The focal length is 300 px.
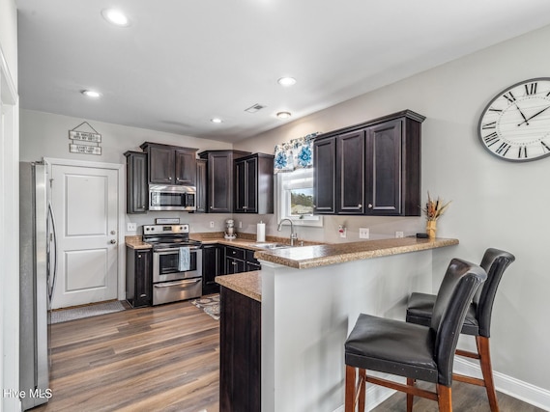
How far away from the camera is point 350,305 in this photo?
77.0 inches

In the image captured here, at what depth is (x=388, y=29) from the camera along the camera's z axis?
2.20m

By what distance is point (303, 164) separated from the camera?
413 cm

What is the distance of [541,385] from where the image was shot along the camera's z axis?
217cm

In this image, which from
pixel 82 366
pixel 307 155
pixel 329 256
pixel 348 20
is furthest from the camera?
pixel 307 155

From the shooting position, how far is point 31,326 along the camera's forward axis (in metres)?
2.11

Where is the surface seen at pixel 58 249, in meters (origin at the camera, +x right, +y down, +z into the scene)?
(-3.00, 0.60, 4.15)

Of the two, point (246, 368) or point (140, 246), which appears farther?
point (140, 246)

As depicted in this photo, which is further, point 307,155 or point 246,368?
point 307,155

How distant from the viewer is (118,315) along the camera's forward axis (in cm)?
398

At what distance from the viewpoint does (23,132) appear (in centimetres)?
397

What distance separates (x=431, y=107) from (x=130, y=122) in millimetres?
3995

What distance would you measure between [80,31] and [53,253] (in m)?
1.81

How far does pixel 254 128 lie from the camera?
4827mm

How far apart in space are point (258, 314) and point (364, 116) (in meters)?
2.59

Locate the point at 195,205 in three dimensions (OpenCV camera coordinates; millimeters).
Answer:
(-1315, -16, 4974)

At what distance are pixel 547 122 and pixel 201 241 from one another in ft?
14.2

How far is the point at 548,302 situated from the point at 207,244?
4.08m

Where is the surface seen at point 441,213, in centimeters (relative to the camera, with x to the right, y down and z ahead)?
(149, 7, 271)

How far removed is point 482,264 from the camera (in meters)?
2.10

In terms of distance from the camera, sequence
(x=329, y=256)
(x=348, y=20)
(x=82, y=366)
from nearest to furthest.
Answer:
(x=329, y=256), (x=348, y=20), (x=82, y=366)

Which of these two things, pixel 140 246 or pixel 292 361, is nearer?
pixel 292 361

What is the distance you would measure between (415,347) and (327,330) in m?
0.53
